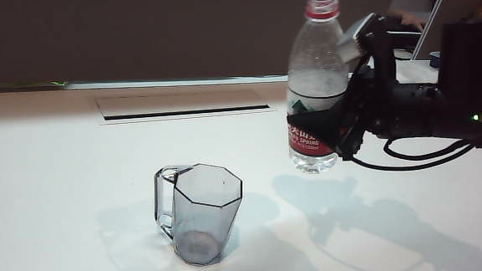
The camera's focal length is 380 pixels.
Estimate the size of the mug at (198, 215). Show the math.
Actual size ≈ 12.3 cm
Opposite edges: (198, 164), (198, 264)
Size in the image = 264 - 164 = 100 px
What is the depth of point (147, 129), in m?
0.724
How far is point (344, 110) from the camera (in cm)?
41.8
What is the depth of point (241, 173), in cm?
64.8
